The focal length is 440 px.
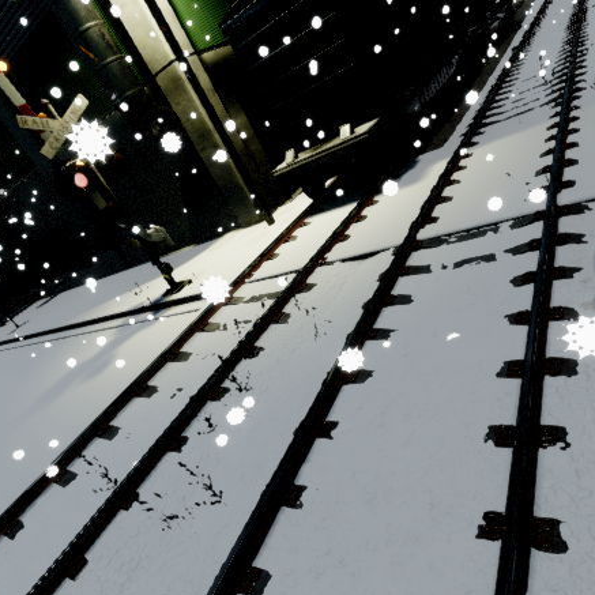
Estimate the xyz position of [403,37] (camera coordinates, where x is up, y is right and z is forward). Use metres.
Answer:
(7.10, 2.95, 12.43)

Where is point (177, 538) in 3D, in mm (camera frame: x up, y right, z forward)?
(-2455, -1211, 4299)

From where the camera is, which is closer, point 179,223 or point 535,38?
point 179,223

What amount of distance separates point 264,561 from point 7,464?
7.16 m

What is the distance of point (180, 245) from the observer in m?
17.1

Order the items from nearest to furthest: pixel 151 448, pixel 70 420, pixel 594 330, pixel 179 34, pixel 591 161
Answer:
pixel 594 330
pixel 151 448
pixel 591 161
pixel 70 420
pixel 179 34

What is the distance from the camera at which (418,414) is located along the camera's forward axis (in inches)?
160

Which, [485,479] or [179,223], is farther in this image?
[179,223]

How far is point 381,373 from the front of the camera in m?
4.86

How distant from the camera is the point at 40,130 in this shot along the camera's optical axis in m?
10.1

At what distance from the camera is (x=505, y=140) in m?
9.50

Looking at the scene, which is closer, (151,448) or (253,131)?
(151,448)

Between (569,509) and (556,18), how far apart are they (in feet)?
85.6

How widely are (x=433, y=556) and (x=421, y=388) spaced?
68.6 inches

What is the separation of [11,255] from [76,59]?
43.4 ft

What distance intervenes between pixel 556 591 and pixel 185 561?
10.1 ft

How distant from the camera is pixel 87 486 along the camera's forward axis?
5958mm

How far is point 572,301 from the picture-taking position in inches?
171

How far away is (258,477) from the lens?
435cm

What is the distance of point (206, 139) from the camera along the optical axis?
13438mm

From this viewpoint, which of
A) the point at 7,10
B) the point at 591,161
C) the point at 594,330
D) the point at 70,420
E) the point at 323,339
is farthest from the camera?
the point at 7,10

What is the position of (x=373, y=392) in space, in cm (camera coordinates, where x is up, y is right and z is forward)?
(-105, 83, 465)

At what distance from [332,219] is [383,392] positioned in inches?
266
